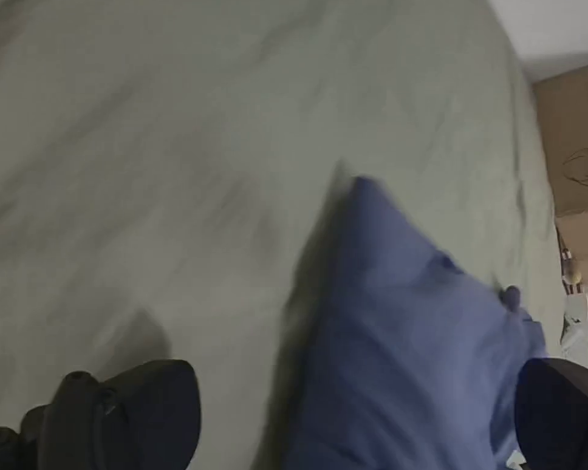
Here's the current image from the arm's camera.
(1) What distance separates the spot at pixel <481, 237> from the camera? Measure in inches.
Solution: 12.5 in
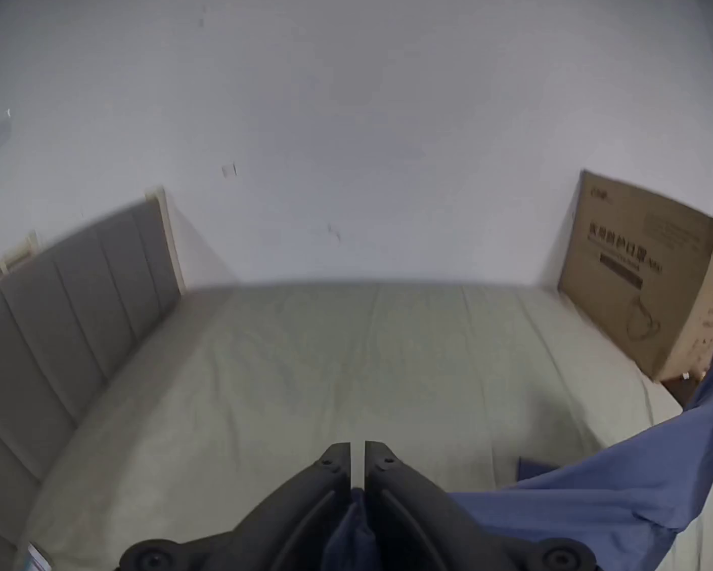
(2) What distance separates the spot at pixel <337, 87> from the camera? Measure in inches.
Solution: 29.1 in
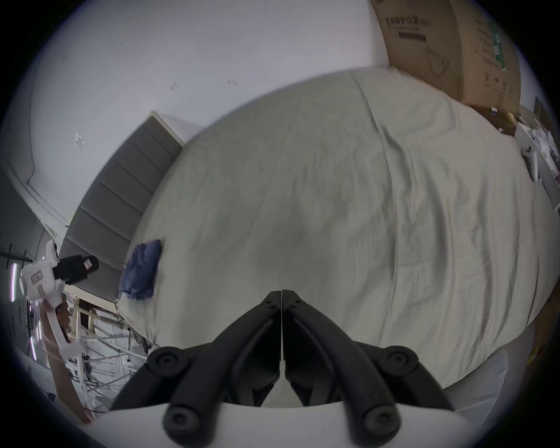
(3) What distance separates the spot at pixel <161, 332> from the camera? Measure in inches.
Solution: 10.2 in
